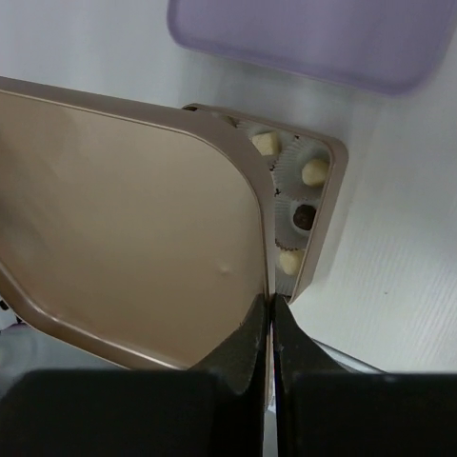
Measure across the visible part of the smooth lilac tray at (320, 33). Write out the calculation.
Real span ~ 28.2 cm
Opposite edges: (187, 47), (447, 47)
Apparent span = 447 - 187 = 260 px
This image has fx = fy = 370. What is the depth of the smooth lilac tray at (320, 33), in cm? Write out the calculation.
Depth = focal length * real span / apparent span = 370 * 28.2 / 260 = 40.1 cm
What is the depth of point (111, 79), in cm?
49.3
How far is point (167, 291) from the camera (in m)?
0.178
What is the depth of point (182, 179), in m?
0.129
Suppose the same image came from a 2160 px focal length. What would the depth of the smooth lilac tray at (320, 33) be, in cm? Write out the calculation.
Depth = focal length * real span / apparent span = 2160 * 28.2 / 260 = 234.3 cm
